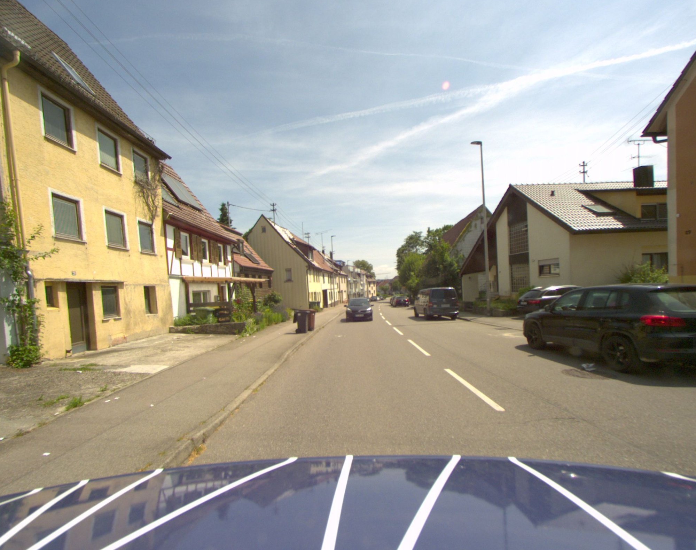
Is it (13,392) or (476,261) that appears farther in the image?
(476,261)

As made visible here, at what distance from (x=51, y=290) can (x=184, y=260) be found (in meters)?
6.63

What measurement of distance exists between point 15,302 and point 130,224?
15.9 feet

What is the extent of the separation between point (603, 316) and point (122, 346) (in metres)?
12.8

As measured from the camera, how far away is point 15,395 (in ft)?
17.1

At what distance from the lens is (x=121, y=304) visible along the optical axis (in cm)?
1002

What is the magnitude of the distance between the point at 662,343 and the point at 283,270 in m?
27.1

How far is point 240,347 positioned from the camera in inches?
395

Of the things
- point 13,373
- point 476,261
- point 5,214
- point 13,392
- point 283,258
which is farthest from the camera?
point 283,258

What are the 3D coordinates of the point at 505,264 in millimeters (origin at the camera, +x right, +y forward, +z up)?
(11491, 23062, 727)

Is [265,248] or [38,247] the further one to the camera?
[265,248]

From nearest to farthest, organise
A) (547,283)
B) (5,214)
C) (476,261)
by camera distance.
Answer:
(5,214)
(547,283)
(476,261)

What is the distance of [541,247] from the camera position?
19010 millimetres

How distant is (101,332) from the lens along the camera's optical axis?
9.14 meters

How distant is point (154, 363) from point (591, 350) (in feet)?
32.3

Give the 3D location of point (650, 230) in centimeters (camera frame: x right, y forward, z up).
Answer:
(1544, 1622, 220)

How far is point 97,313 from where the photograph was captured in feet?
29.8

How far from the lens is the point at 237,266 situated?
2057 centimetres

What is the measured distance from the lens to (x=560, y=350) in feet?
24.2

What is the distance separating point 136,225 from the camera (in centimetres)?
1139

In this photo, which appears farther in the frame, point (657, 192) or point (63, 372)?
point (657, 192)

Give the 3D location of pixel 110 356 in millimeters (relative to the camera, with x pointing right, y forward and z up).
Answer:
(-6554, 8670, -2274)

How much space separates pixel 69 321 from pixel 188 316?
218 inches
